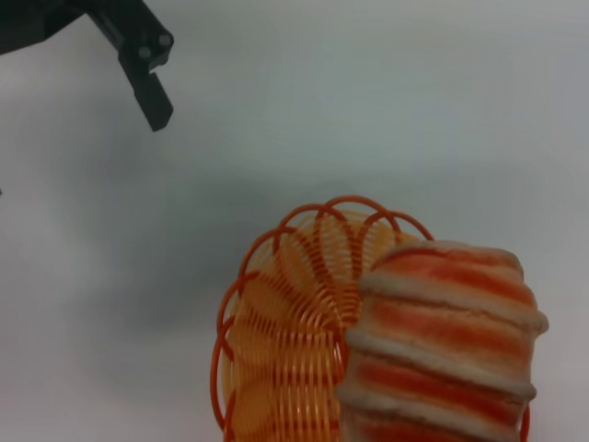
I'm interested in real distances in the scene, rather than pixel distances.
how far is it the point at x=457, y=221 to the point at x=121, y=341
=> About 207 millimetres, straight-line.
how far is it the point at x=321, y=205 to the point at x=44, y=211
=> About 161 millimetres, straight-line.
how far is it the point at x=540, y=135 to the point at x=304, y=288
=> About 201 millimetres, straight-line.
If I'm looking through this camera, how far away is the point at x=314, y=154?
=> About 360 millimetres.
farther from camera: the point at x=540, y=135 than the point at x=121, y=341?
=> Yes.
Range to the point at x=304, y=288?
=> It's roughly 305 millimetres from the lens.
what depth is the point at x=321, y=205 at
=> 333 millimetres or so.
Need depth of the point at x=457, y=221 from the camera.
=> Around 345 millimetres.
